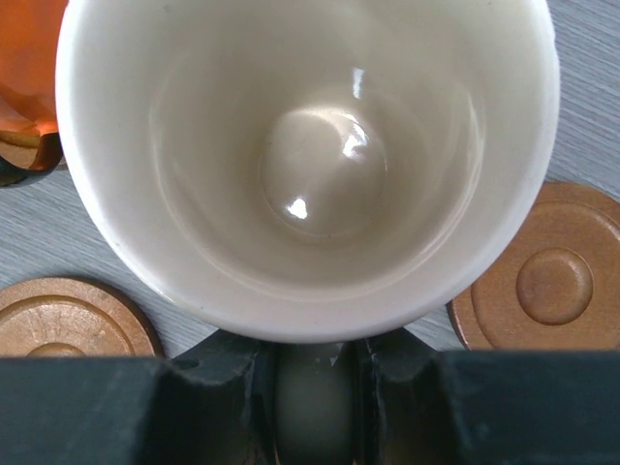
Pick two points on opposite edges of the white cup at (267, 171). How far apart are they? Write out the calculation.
Actual size ≈ 8.6 cm
Opposite edges: (71, 171), (545, 171)
Size in the image = 545 - 71 = 474 px
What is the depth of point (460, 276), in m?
0.076
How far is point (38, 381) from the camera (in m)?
0.033
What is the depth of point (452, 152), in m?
0.104
